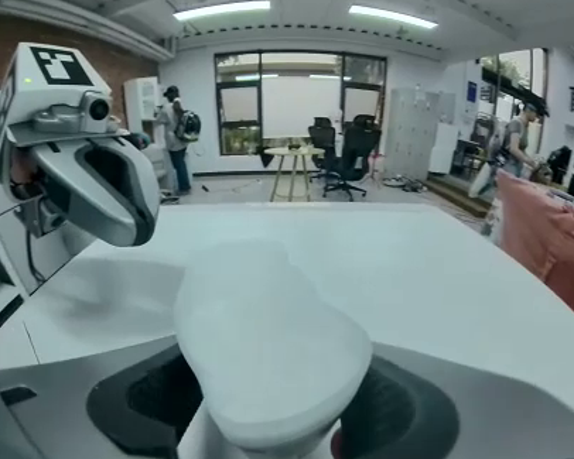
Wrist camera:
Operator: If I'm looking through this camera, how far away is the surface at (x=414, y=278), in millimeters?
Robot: About 215 mm
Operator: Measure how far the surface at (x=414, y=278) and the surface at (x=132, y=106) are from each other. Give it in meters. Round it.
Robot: About 4.34 m
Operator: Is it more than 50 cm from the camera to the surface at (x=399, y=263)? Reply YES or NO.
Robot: NO
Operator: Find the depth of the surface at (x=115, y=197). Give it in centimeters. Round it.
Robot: About 11 cm
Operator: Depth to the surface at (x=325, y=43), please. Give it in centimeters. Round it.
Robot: About 375 cm
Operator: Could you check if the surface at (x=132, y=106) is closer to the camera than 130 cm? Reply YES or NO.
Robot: NO
